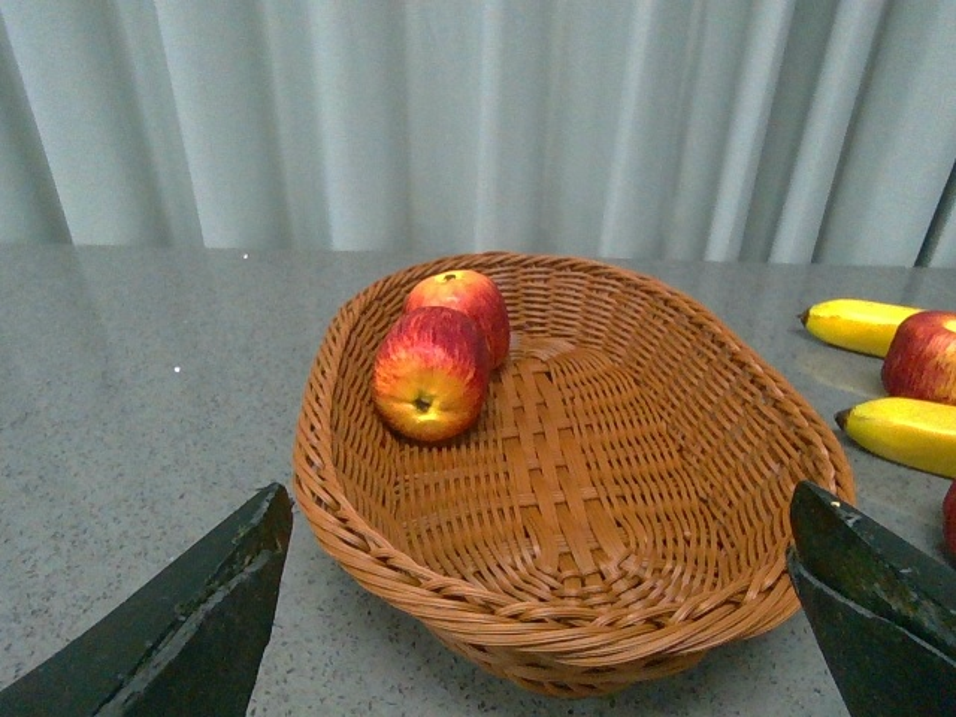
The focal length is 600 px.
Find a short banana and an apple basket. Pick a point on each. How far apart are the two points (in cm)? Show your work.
Short banana: at (907, 432), depth ≈ 34.4 cm
Apple basket: at (595, 537), depth ≈ 27.7 cm
Offset in the image plane ≈ 20.0 cm
Depth offset = 34.4 − 27.7 = 6.7 cm
Total distance = √(offset in the image plane² + depth offset²) = √(20.0² + 6.7²) = 21.1 cm
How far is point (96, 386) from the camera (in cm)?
41.1
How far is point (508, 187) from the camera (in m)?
0.65
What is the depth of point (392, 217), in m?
0.67
